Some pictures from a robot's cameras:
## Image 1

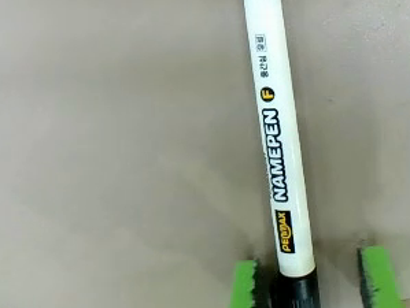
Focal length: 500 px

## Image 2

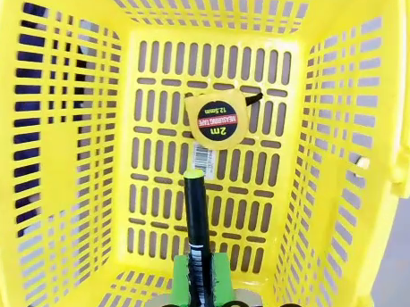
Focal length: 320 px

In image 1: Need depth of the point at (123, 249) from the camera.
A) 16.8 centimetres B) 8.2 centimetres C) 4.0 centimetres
A) 16.8 centimetres
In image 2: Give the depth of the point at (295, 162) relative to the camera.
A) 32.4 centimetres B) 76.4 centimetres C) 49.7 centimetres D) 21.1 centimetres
A) 32.4 centimetres
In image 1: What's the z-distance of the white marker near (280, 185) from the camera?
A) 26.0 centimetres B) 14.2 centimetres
B) 14.2 centimetres
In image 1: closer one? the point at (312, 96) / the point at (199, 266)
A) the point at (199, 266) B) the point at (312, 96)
B) the point at (312, 96)
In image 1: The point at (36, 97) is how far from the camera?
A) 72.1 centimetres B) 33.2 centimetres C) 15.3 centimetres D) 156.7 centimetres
C) 15.3 centimetres
